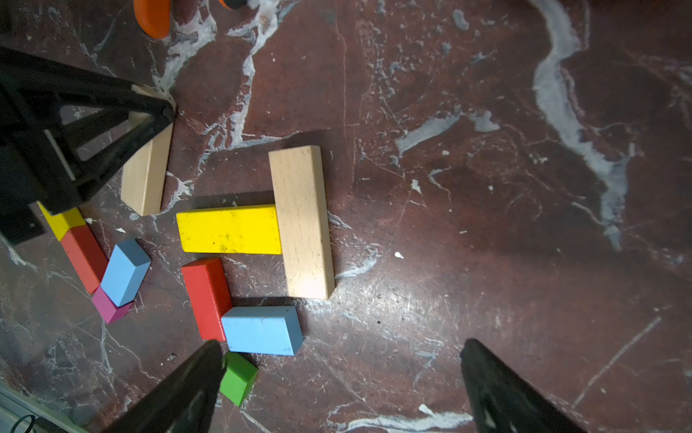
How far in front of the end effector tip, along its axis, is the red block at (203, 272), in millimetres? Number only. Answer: 85
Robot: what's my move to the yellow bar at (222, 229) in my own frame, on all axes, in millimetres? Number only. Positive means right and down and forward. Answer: -86, 0, 87
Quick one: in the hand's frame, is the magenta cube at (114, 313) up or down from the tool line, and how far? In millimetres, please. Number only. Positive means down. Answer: 105
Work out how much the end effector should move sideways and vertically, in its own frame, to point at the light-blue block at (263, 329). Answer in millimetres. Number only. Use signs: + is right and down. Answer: -58, 63
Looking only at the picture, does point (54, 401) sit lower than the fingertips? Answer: yes
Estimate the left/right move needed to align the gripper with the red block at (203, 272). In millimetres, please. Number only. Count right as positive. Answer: -108
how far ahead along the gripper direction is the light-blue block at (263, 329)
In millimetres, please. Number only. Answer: 60
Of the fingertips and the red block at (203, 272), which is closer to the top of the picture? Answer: the red block at (203, 272)
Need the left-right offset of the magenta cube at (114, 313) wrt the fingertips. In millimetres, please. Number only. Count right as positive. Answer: -229
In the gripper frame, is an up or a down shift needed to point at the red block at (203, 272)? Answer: down
